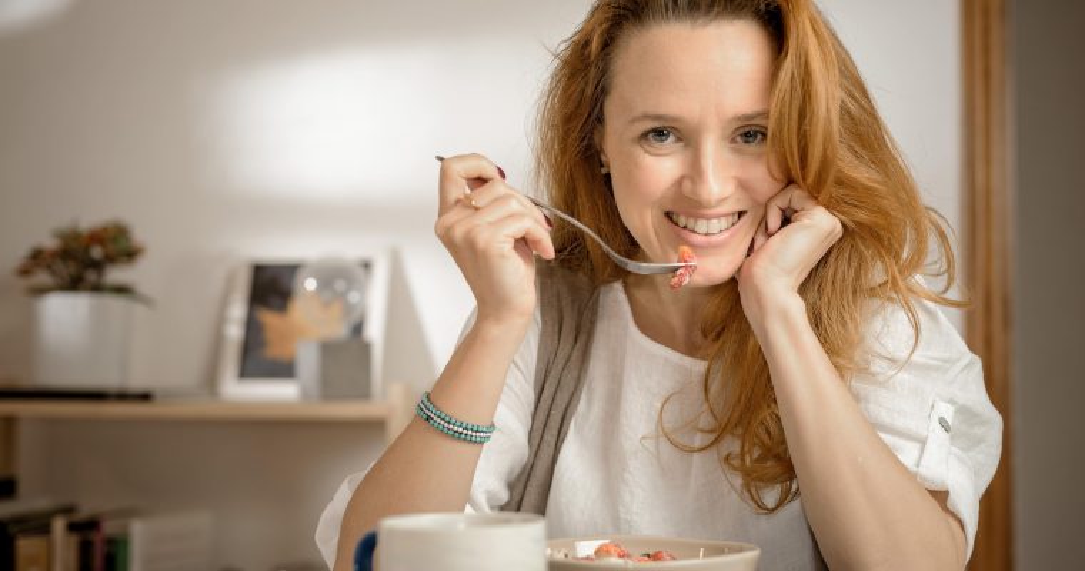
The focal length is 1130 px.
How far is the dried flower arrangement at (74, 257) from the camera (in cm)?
255.5
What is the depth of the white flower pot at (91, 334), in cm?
250.6
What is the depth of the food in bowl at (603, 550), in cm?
85.4
